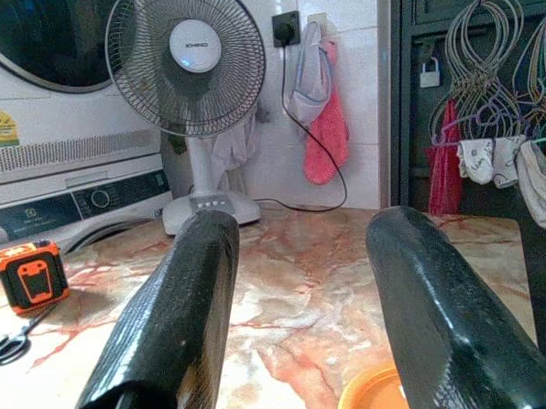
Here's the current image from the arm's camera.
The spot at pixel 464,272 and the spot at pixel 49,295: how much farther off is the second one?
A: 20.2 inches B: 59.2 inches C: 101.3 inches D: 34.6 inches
A

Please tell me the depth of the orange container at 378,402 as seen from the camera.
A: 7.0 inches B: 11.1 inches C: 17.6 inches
B

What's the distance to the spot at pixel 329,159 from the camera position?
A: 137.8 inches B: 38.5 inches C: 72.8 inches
B

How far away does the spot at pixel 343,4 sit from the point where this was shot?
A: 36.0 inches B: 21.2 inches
A

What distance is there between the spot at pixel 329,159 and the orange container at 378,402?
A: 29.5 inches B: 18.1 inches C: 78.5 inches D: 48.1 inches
A

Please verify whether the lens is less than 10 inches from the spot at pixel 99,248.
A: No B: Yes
A

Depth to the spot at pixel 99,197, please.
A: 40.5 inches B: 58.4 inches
A

